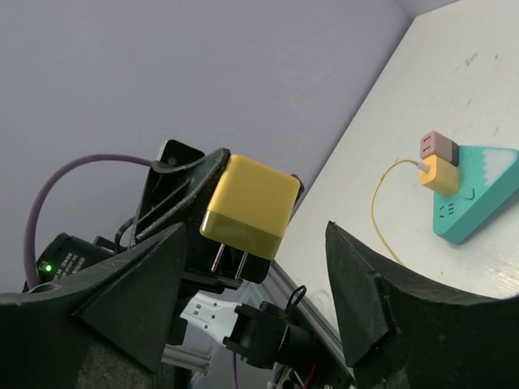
If you were aiming the camera, would you swing it right or left to put the teal wedge-shaped block near (x=478, y=203) dead centre? Answer: right
Rotate the picture 270 degrees clockwise. Does the small orange-yellow adapter near (x=439, y=173) end up above or below the plug? Answer: above
With the gripper at the image centre, which of its sides is more likely to bump the teal wedge-shaped block near (x=478, y=203), right or left? Answer: right
Nudging the pinkish adapter near (x=438, y=146) so it sits nearer the image's vertical centre line means moving it which way, right or left? Answer: left
Which is horizontally closer to the right edge of the image, the plug or the pinkish adapter near (x=438, y=146)? Answer: the pinkish adapter
If the gripper slid straight sideways into the small orange-yellow adapter near (x=439, y=173), which side of the small orange-yellow adapter near (x=439, y=173), as the camera sees it, would take the hit, left or right? Answer: left
